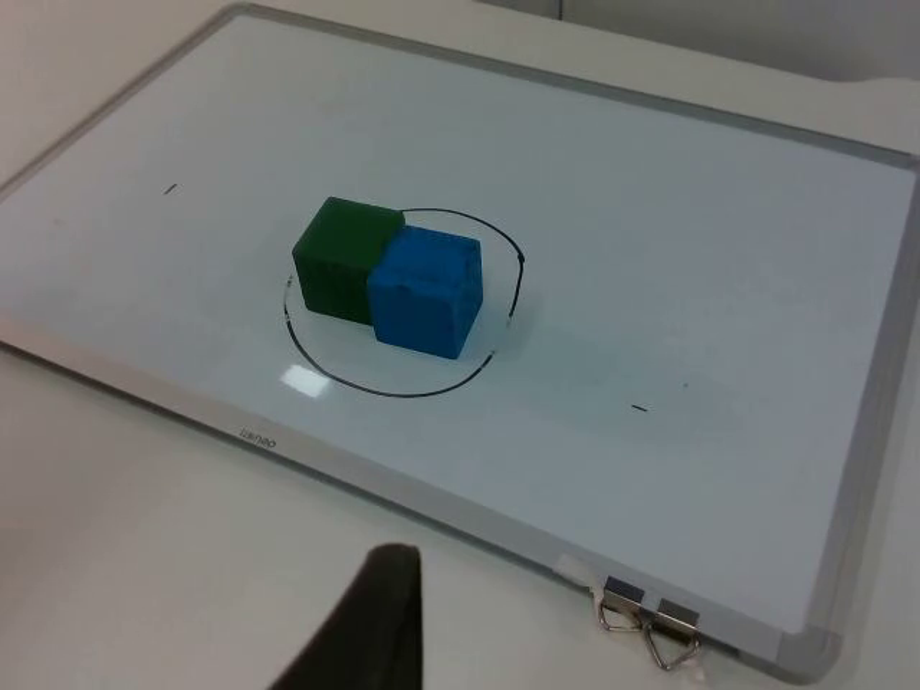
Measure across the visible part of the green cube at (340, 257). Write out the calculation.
True span ≈ 6.7 cm
Endpoints: (323, 312), (359, 203)
Span in the image = sqrt((359 - 323)^2 + (312 - 203)^2) = 115 px
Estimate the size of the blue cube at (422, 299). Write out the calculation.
True span ≈ 6.7 cm
Endpoints: (411, 348), (438, 232)
Span in the image = sqrt((438 - 411)^2 + (348 - 232)^2) = 119 px
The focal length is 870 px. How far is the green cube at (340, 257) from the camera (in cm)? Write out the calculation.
Distance = focal length * true span / span in the image = 870 * 6.7 / 115 = 50.7 cm
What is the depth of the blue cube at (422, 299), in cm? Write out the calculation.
Distance = focal length * true span / span in the image = 870 * 6.7 / 119 = 49.0 cm
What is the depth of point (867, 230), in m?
0.553
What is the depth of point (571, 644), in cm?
39.1
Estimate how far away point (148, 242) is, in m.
0.576
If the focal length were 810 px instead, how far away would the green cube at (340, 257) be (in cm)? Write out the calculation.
Distance = focal length * true span / span in the image = 810 * 6.7 / 115 = 47.2 cm
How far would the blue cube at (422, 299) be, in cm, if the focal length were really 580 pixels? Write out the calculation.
Distance = focal length * true span / span in the image = 580 * 6.7 / 119 = 32.7 cm
